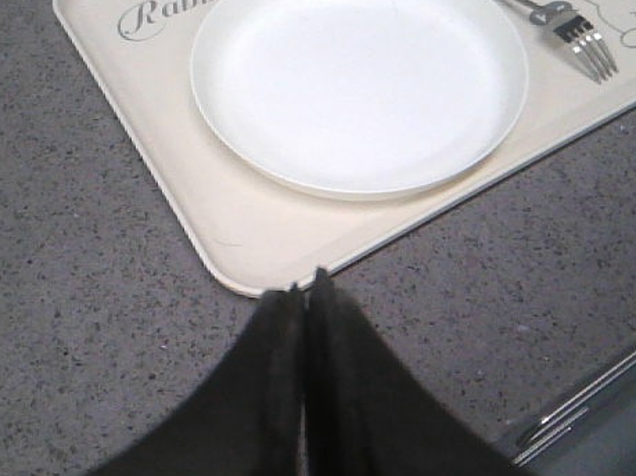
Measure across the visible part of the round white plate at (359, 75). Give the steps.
Physical size ≈ 18.1 cm
Edge pixels: (191, 75), (527, 75)
Size in pixels = 527 − 191 = 336 px
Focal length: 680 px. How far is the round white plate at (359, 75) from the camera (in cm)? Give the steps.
Depth = focal length × physical size / size in pixels = 680 × 18.1 / 336 = 36.6 cm
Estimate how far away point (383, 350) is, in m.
0.095
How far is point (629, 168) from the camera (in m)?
0.352
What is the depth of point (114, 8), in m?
0.426
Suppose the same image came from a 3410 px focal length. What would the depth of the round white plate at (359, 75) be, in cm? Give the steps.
Depth = focal length × physical size / size in pixels = 3410 × 18.1 / 336 = 183.7 cm
